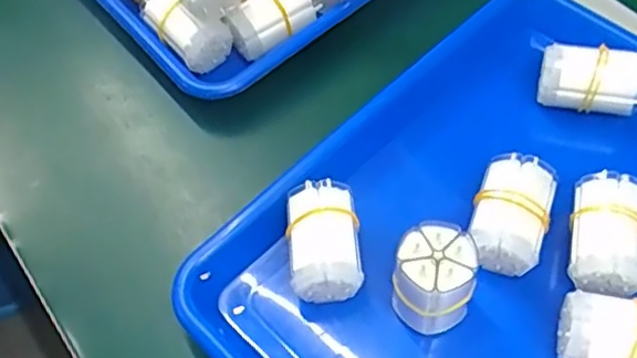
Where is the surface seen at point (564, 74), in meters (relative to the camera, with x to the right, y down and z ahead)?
(0.151, -0.064, 0.415)

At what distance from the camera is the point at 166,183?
0.434 metres

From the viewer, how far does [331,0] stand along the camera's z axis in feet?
1.563

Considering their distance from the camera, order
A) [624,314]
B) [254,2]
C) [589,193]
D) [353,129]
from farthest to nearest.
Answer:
[254,2]
[353,129]
[589,193]
[624,314]

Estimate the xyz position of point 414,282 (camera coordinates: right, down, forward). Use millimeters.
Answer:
(46, 50, 325)

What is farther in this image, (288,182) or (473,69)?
(473,69)

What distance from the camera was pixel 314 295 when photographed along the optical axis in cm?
37.0

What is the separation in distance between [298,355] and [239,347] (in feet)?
0.107

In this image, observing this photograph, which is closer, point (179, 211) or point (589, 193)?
point (589, 193)

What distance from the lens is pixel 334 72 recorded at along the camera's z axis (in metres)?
0.502

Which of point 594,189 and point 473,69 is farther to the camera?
point 473,69

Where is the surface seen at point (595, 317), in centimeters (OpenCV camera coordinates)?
(13.5, 6.8, 32.8)

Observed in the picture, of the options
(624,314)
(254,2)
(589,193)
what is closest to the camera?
(624,314)

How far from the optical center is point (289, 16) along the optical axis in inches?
18.17

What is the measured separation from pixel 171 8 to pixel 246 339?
0.755 ft

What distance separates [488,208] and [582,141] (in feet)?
0.395

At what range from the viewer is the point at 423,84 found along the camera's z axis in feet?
1.434

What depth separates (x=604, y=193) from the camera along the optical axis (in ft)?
1.201

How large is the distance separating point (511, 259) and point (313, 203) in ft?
0.363

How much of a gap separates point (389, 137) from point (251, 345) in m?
0.157

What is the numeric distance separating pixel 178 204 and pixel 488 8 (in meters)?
0.246

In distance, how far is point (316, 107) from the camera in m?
0.488

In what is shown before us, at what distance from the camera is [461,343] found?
366 millimetres
